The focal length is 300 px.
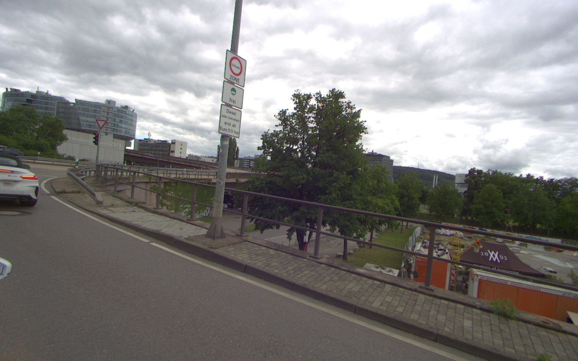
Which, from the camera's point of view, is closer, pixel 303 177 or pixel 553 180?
pixel 303 177

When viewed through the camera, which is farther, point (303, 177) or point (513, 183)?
point (513, 183)

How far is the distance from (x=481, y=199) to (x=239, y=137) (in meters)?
72.2

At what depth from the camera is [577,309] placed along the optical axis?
44.7 feet

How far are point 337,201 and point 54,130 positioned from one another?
90725 millimetres

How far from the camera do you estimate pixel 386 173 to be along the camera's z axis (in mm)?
35088

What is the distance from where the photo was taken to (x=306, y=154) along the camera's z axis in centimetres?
2413

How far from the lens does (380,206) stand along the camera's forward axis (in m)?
25.0

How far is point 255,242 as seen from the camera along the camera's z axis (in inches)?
1358

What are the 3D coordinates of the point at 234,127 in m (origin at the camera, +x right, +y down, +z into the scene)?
(-1.20, -1.27, 6.41)

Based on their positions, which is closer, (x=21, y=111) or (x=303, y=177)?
(x=303, y=177)

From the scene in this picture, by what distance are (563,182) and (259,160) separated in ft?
299

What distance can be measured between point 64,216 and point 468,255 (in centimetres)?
2564

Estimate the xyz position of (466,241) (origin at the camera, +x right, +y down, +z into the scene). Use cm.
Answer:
(3303, 951, 5578)

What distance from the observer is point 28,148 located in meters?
54.8

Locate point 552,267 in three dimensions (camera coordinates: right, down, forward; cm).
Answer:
(3373, 976, 3826)

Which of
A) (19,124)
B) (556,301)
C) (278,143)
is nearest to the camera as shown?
(556,301)

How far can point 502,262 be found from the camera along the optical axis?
876 inches

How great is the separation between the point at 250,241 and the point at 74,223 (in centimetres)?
2855

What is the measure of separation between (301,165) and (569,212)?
6579 centimetres

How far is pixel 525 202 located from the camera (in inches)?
2383

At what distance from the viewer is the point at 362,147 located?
22799 millimetres

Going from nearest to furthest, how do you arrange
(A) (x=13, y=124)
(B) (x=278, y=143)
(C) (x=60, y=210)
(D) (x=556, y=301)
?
(C) (x=60, y=210) → (D) (x=556, y=301) → (B) (x=278, y=143) → (A) (x=13, y=124)
